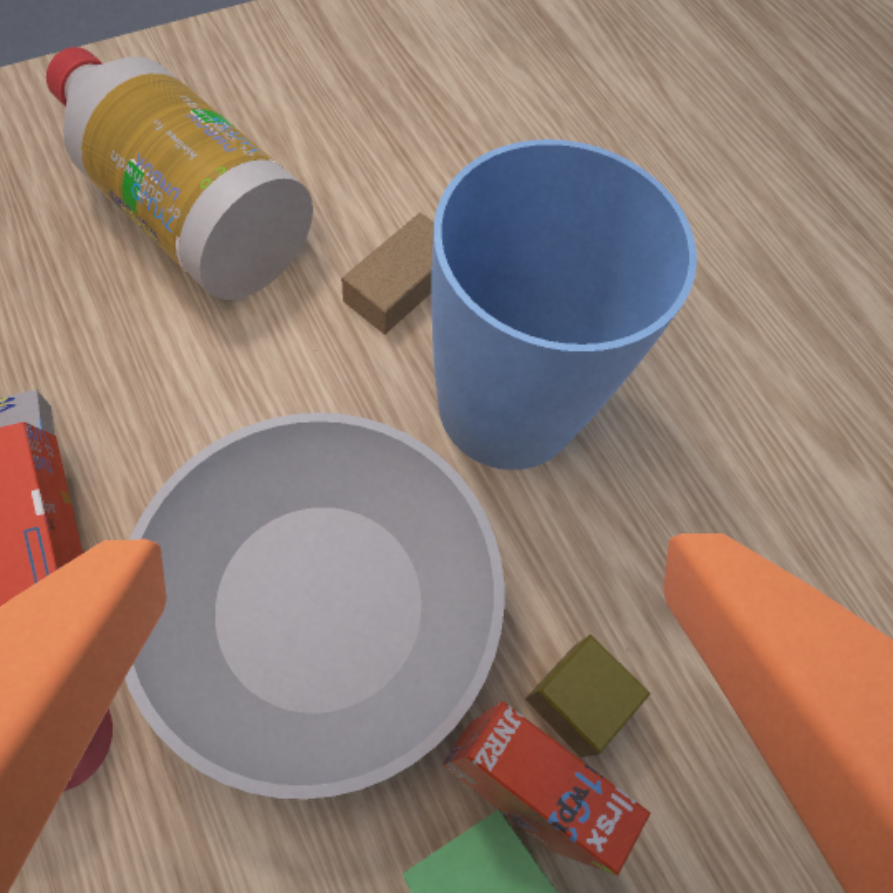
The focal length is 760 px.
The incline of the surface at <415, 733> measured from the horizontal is 59°.
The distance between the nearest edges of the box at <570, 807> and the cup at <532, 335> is 4.1 inches.
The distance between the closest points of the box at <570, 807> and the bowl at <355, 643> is 0.2 inches.
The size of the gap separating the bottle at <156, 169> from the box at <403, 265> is 1.3 inches.
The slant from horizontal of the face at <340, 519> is 0°.
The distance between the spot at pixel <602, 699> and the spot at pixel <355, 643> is 3.9 inches.
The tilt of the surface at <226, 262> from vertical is 0°.
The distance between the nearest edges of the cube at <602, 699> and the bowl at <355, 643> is 0.9 inches.
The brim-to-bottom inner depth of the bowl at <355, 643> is 1.3 inches.
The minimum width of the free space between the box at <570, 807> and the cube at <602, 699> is 0.6 inches.
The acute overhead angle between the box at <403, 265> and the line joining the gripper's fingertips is 47°.
